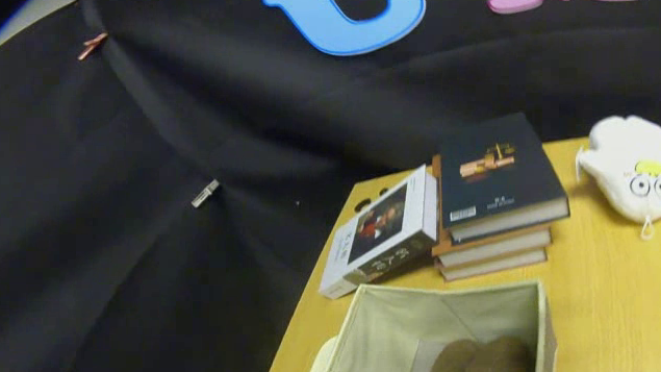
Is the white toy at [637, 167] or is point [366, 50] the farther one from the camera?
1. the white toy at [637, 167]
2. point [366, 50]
2. point [366, 50]
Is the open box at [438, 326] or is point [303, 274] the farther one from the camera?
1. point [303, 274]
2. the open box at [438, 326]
1. point [303, 274]
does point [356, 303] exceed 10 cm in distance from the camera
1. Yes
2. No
1. Yes
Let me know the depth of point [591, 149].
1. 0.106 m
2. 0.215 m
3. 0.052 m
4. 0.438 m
4. 0.438 m
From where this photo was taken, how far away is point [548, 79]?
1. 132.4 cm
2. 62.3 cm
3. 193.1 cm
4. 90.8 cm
2. 62.3 cm
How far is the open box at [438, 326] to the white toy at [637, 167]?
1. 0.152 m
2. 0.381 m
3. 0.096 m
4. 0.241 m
2. 0.381 m
